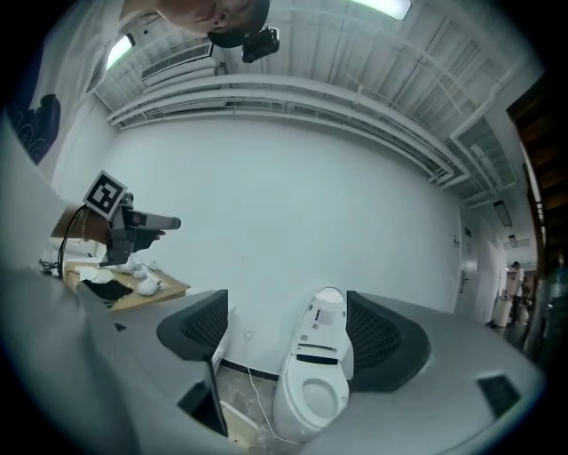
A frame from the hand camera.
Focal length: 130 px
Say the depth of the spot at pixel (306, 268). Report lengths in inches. about 38.8 inches
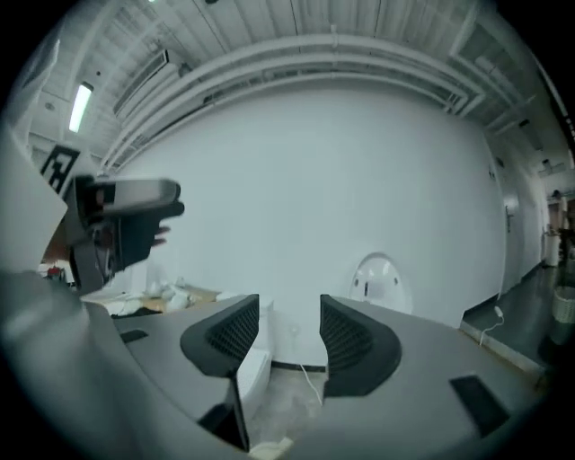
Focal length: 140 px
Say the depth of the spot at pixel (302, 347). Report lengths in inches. about 31.8 inches
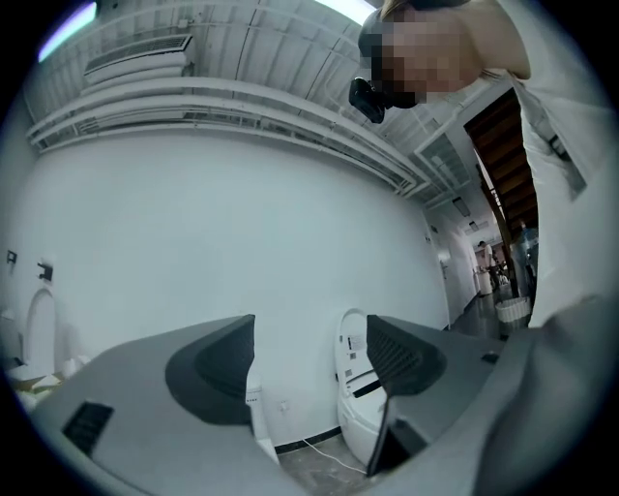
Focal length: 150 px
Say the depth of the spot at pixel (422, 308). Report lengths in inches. about 54.8 inches
